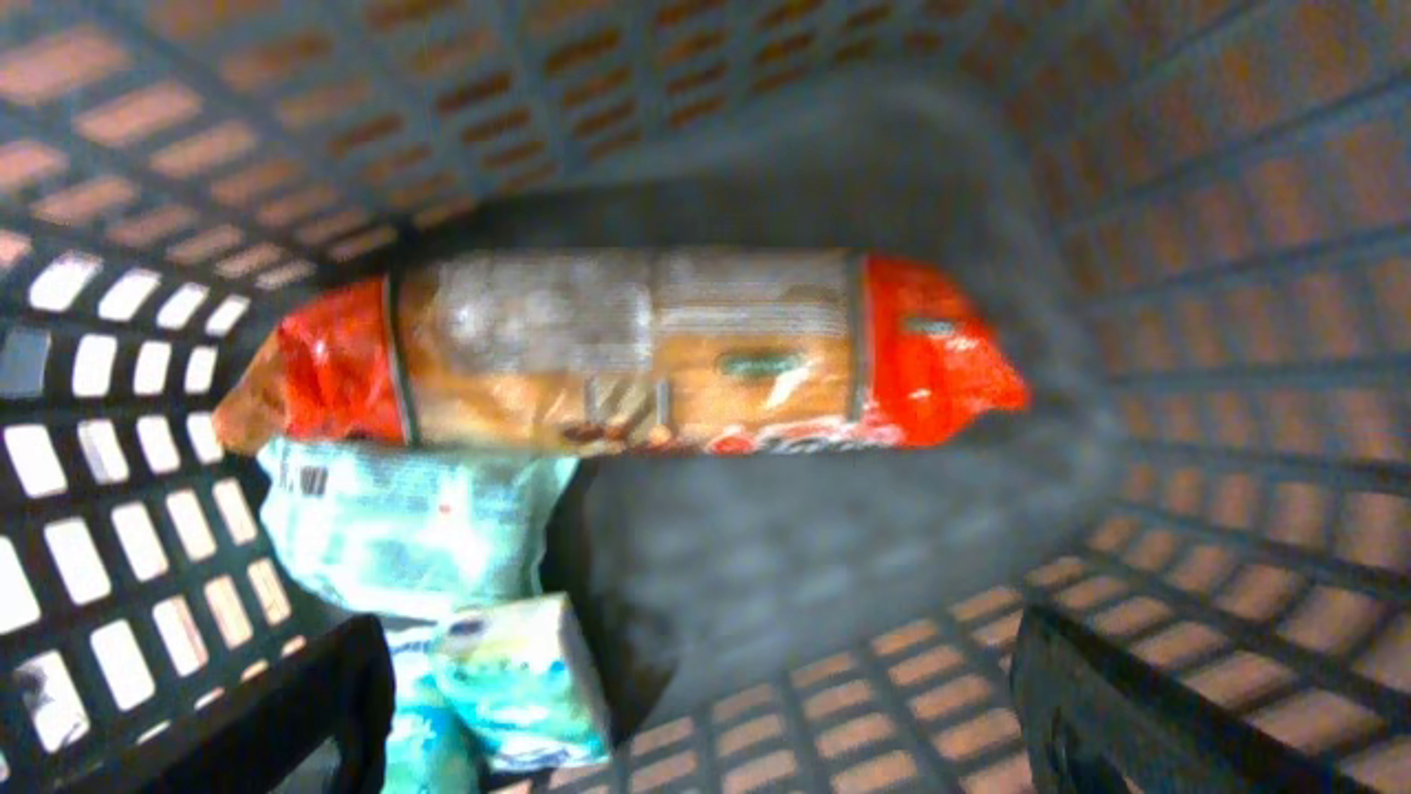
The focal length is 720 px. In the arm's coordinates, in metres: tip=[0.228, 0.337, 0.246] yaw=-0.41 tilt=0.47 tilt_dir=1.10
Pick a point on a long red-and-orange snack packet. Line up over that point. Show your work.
Long red-and-orange snack packet: at (629, 356)
Spot straight below the gripper: (689, 482)
Offset right in the picture ~ -0.024 m
Offset up in the picture ~ 0.052 m
Picture right, in the arm's axes = (cos(yaw), sin(yaw)) = (cos(-0.41), sin(-0.41)) = (0.917, -0.399)
Picture up, in the arm's axes = (-sin(yaw), cos(yaw)) = (0.399, 0.917)
Move = offset right * picture right + offset up * picture up = -0.024 * (0.917, -0.399) + 0.052 * (0.399, 0.917) = (-0.001, 0.057) m
New position = tip + move = (0.228, 0.337) + (-0.001, 0.057) = (0.227, 0.394) m
Length of the move = sqrt((-0.001)**2 + 0.057**2) = 0.057 m
Already lined up (within 0.02 m)? 0.057 >= 0.02, so no
